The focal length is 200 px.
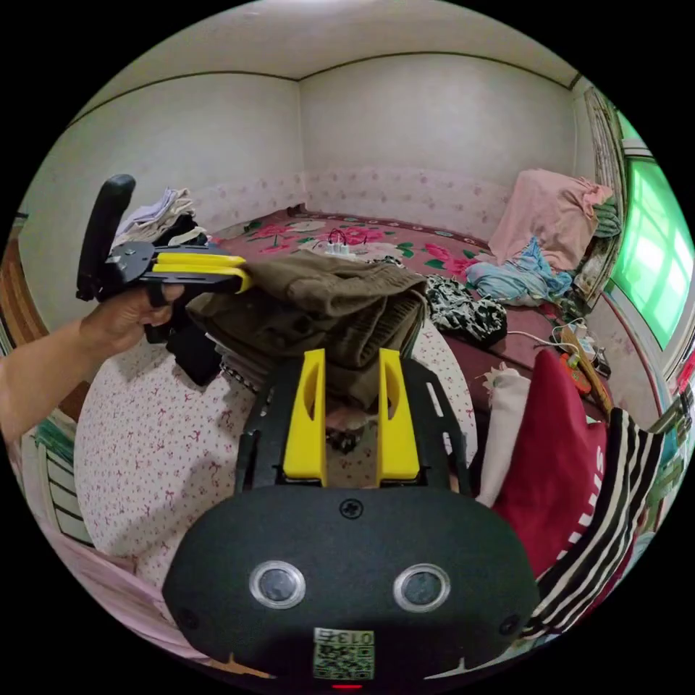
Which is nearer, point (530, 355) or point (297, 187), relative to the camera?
point (530, 355)

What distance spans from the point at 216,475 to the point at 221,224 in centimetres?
225.1

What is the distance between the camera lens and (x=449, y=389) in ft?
1.324

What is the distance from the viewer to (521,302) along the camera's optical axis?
72.9 cm

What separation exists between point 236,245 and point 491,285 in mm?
1903

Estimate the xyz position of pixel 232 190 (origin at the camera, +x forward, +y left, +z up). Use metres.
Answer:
(1.441, 1.187, 1.646)

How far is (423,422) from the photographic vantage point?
0.075 meters

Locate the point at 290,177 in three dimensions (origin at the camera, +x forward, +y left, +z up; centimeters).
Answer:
(185.0, 71.5, 213.9)

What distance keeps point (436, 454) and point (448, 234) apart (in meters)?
2.034

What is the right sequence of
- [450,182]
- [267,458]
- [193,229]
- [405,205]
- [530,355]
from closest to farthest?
[267,458] → [193,229] → [530,355] → [450,182] → [405,205]

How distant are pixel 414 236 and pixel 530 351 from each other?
49.84 inches

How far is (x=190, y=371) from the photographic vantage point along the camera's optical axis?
382 millimetres

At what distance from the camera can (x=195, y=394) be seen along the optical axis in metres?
0.397

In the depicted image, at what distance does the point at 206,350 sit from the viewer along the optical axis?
424 millimetres

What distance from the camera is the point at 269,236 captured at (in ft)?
5.073

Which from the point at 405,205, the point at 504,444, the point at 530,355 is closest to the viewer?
the point at 504,444

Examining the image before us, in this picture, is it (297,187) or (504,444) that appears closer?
(504,444)

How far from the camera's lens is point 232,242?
156.0 centimetres

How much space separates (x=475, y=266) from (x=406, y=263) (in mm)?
373

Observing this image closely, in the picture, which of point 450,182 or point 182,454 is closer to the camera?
point 182,454

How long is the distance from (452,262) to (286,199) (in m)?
2.126

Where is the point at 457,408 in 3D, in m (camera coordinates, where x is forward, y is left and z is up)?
(0.371, -0.221, -0.113)

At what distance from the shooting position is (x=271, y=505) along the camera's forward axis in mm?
44
